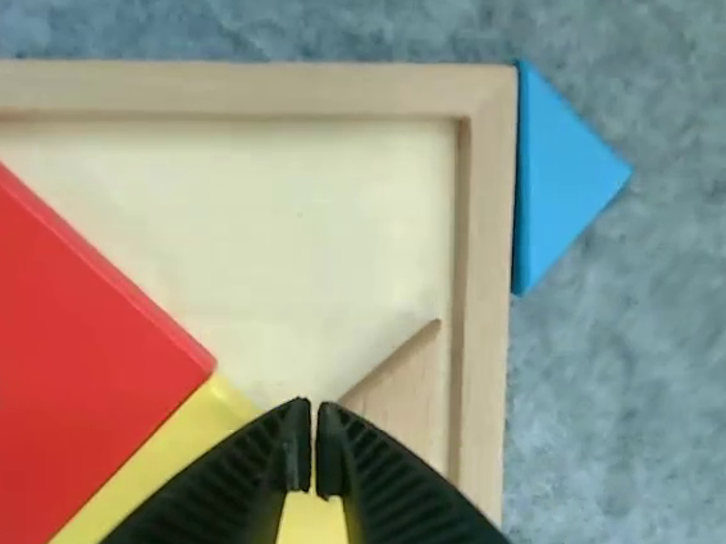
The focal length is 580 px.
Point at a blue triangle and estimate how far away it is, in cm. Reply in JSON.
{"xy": [557, 173], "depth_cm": 12.5}
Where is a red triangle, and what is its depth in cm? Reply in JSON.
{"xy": [50, 347], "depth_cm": 12.1}
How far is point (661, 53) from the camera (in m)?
0.133
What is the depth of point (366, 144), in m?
0.129
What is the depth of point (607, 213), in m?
0.136
